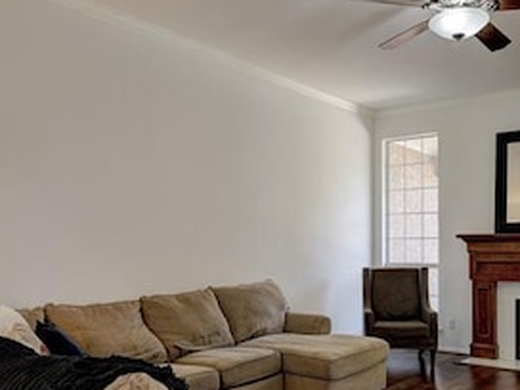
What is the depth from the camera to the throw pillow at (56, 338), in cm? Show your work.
Edge pixels: (38, 320), (77, 356)
Physical span across the line of sight ≈ 25.8 cm
Span in the image = √((77 - 38)² + (356 - 320)²) = 53 px
Focal length ≈ 580 px
Depth = focal length × physical span / span in the image = 580 × 25.8 / 53 = 282.3 cm
